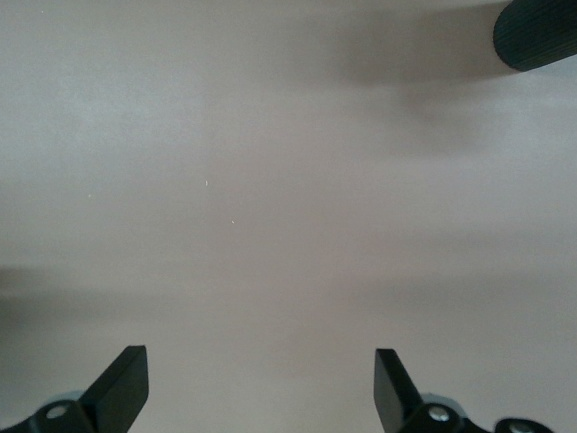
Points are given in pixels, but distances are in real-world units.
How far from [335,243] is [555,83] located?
376 mm

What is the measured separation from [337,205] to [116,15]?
0.399 metres

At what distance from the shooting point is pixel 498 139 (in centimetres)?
54.1

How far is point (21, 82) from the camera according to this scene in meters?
0.537

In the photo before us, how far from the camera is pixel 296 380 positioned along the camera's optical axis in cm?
60.1

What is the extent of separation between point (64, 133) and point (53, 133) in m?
0.016

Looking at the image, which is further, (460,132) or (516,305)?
(516,305)

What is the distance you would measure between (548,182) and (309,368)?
0.447 meters

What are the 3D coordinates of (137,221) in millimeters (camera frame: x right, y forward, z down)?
(-221, 565, 7)

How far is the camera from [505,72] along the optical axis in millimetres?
527

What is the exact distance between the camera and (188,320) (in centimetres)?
58.8

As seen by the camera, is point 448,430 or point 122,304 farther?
point 122,304

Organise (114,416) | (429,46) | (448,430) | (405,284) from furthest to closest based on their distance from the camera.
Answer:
(405,284) → (429,46) → (114,416) → (448,430)

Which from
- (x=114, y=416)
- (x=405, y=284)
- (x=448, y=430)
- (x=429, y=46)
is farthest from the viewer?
(x=405, y=284)

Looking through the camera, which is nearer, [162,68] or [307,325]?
[162,68]

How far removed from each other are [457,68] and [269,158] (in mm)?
287

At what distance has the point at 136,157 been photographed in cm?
55.1

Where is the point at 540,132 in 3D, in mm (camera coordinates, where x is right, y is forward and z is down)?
(355, 538, -118)

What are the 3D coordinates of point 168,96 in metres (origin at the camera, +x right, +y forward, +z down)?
(-0.167, 0.537, -0.167)

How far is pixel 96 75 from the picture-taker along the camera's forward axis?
0.534m

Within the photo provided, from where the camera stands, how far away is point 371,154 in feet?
1.791

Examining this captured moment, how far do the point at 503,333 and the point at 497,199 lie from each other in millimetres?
207

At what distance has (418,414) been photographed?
0.106 meters
